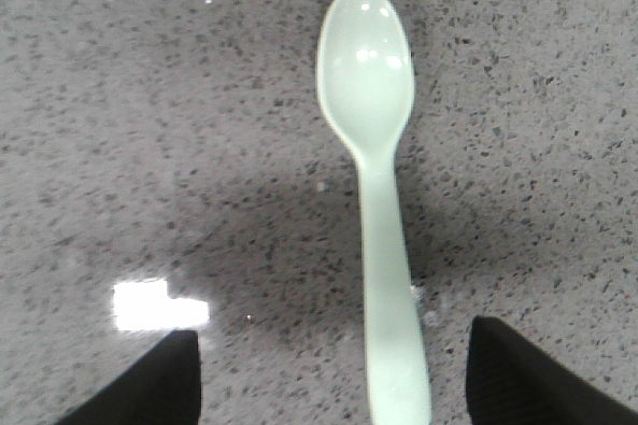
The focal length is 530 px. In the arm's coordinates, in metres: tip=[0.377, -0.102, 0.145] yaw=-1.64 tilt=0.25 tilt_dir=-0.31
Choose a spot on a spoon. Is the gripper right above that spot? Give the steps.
Spoon: pixel (379, 203)
Going straight down, the gripper lands at: (317, 279)
Gap right in the picture ≈ 0.020 m
Gap up in the picture ≈ 0.028 m
Picture right, in the arm's axes = (cos(yaw), sin(yaw)) = (cos(-1.64), sin(-1.64)) = (-0.069, -0.998)
Picture up, in the arm's axes = (-sin(yaw), cos(yaw)) = (0.998, -0.069)
Move = gap right × picture right + gap up × picture up = 0.020 × (-0.069, -0.998) + 0.028 × (0.998, -0.069) = (0.027, -0.022) m
Target = tip + move = (0.377, -0.102) + (0.027, -0.022) = (0.404, -0.124) m
Distance to move = √(0.027² + (-0.022)²) = 0.035 m
Lined up (within 0.02 m)? 0.035 ≥ 0.02, so no
